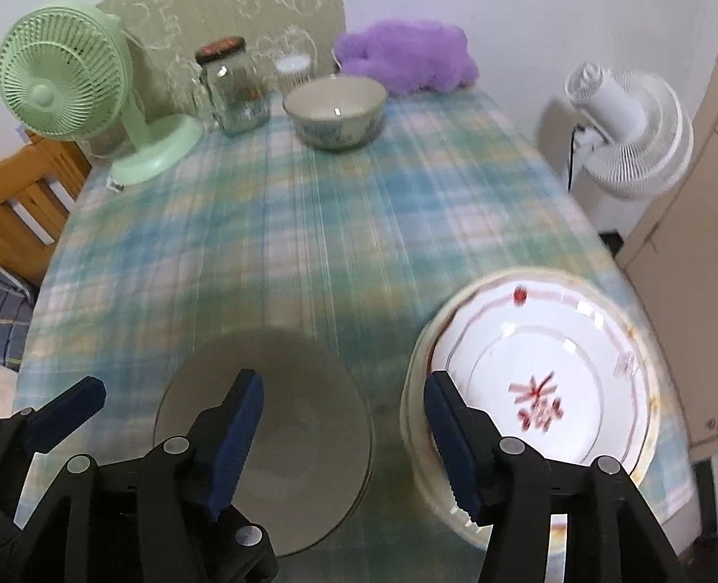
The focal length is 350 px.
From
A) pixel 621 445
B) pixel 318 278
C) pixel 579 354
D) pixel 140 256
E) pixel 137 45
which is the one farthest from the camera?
pixel 137 45

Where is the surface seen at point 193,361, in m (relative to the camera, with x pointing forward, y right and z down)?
(0.187, -0.098, 0.042)

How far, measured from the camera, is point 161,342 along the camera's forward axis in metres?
0.285

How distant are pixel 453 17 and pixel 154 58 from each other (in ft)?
1.678

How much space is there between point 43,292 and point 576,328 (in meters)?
0.602

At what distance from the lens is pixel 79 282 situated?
1.085 feet

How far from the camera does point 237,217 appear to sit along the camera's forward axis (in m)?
0.360

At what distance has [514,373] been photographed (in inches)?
8.90

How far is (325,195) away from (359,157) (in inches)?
3.01

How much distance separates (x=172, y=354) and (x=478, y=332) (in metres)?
0.256

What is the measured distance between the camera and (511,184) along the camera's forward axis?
36.4 cm

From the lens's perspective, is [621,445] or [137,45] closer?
[621,445]

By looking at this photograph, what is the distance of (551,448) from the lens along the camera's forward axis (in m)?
0.195

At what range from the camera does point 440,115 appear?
444 millimetres

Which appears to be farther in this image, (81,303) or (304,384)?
(81,303)

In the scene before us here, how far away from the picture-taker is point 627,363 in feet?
0.658

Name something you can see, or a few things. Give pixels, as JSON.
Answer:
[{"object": "grey bowl", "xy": [289, 445]}]

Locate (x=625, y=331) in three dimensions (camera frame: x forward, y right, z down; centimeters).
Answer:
(21.1, 20.8, 3.1)
